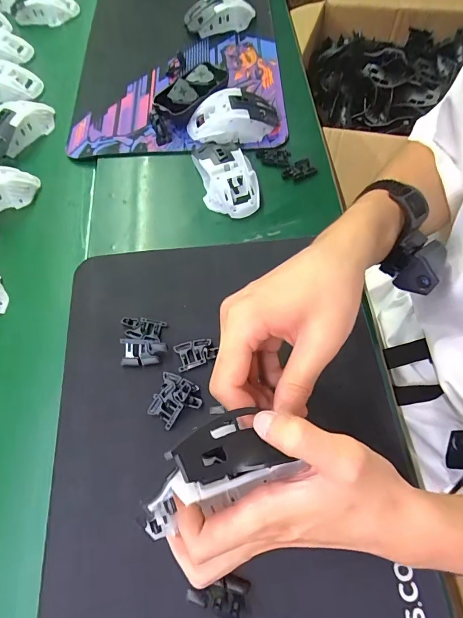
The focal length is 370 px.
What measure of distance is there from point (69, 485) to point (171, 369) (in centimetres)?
12.6

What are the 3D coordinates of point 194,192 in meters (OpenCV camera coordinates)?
(-0.046, -0.143, 0.453)

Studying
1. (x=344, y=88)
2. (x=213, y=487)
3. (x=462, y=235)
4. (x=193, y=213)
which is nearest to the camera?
(x=213, y=487)

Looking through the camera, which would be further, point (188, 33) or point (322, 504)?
point (188, 33)

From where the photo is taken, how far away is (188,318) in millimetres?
374

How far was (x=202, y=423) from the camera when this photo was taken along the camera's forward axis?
324mm

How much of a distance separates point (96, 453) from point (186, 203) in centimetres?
29.0

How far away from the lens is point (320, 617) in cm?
27.3

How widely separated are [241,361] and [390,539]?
137 mm

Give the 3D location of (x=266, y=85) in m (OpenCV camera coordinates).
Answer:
(0.051, -0.327, 0.538)

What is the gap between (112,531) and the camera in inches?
11.56

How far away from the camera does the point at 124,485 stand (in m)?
0.306

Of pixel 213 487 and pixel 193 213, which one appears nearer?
pixel 213 487

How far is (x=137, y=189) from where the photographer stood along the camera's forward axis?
456 mm

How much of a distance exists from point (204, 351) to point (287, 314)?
0.483 ft

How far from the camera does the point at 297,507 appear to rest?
0.675 ft

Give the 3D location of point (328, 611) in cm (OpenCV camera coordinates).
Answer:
(7.2, 22.6, 27.4)

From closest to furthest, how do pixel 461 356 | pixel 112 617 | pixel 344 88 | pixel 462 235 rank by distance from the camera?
pixel 112 617, pixel 462 235, pixel 461 356, pixel 344 88

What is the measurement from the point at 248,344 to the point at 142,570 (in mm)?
208

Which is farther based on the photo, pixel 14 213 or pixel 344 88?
pixel 344 88

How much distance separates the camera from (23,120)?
1.629 ft

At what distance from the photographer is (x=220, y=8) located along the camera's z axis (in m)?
0.573

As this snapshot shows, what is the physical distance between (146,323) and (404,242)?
249 mm
